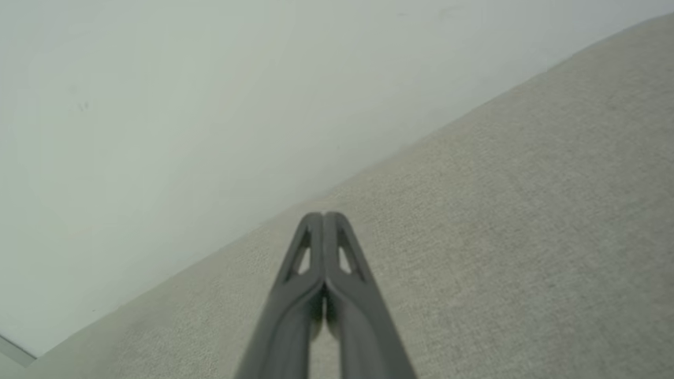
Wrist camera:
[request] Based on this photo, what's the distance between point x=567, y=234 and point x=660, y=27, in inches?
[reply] Roughly 11.0 inches.
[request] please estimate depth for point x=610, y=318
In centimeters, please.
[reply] Roughly 18.3 centimeters.
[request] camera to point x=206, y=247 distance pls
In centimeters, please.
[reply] Roughly 73.5 centimeters.
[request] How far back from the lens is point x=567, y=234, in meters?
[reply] Roughly 0.230 meters.
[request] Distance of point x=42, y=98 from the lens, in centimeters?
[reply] Roughly 59.4 centimeters.
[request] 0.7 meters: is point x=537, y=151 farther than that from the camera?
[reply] No.
